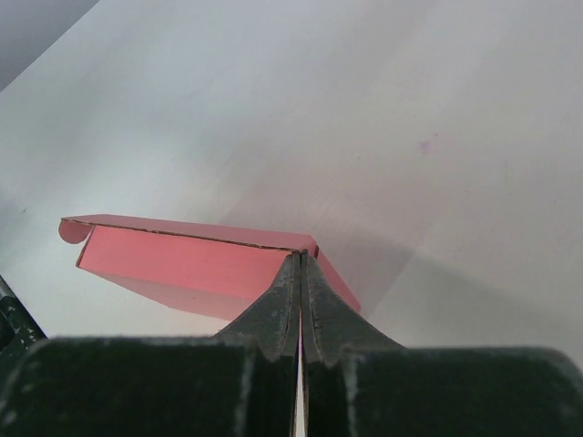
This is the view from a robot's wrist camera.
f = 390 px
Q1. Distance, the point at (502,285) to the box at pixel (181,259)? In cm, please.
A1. Approximately 16.4 cm.

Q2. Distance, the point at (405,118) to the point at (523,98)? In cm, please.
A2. Approximately 7.7 cm.

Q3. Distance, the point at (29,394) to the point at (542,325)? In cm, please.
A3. Approximately 21.7 cm.

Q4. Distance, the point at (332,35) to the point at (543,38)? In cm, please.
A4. Approximately 16.6 cm.

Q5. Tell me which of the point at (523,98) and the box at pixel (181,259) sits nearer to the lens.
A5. The box at pixel (181,259).

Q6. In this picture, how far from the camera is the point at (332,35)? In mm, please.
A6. Approximately 350 mm.

